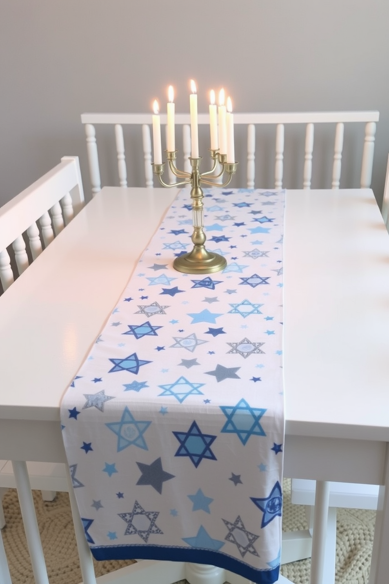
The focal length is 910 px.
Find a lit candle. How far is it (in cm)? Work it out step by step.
Location: (193, 121)
Endpoints: (192, 79), (195, 157)
Size in the image = √((195 - 192)² + (157 - 79)²) = 78 px
Physical size ≈ 15.5 cm
Distance = focal length × physical size / size in the image = 910 × 15.5 / 78 = 180.8 cm
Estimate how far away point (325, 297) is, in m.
1.804
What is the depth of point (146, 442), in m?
1.477
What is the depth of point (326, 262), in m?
1.980
